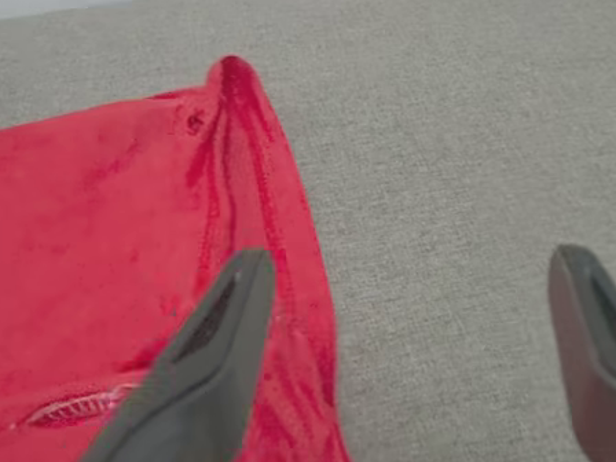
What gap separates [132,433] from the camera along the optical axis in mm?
76

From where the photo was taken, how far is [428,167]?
260mm

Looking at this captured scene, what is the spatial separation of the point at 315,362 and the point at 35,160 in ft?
0.496

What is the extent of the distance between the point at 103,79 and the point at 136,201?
11.0 centimetres

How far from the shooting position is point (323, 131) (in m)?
0.286

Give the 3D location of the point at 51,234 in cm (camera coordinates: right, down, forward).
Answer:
(-9.1, 0.1, 25.8)

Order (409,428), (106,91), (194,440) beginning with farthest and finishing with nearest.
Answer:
(106,91)
(409,428)
(194,440)

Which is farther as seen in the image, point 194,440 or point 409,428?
point 409,428

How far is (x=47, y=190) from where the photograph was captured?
0.272 m

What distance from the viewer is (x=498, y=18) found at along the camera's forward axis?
342 mm

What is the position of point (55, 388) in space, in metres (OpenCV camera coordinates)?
(-0.073, 0.045, 0.213)

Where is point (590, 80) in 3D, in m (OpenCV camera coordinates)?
(0.128, -0.068, 0.290)

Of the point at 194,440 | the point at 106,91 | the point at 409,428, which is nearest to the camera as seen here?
the point at 194,440

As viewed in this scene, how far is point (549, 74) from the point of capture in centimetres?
29.6

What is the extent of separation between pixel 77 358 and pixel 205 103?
11.5 cm

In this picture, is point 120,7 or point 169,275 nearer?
point 169,275

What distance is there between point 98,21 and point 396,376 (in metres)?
0.295

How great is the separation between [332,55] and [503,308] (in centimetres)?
17.1

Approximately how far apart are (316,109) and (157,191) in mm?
79

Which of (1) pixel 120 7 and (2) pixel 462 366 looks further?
(1) pixel 120 7

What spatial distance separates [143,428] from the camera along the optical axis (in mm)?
77

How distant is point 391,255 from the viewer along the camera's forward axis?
23.3 cm

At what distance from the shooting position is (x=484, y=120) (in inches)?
10.95
